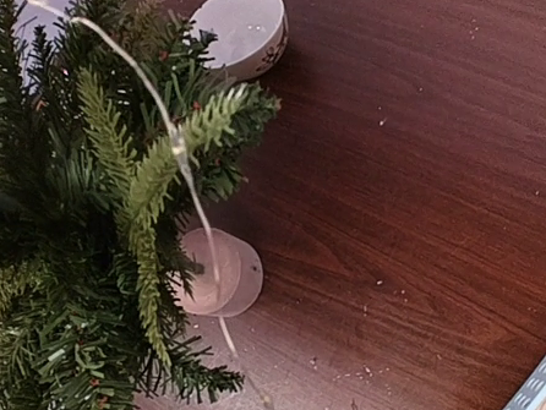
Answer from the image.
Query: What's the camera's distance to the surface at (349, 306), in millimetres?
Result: Around 345 mm.
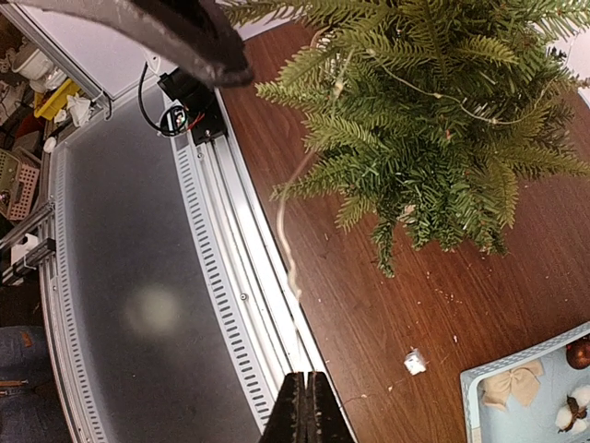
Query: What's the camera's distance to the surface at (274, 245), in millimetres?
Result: Around 477 mm.
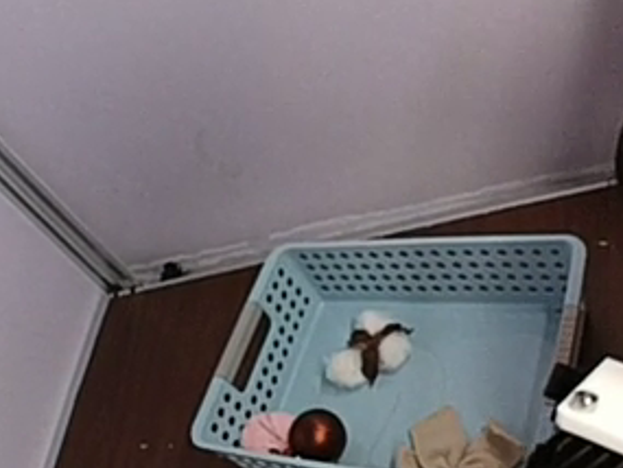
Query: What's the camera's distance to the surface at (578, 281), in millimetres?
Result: Around 511 mm.
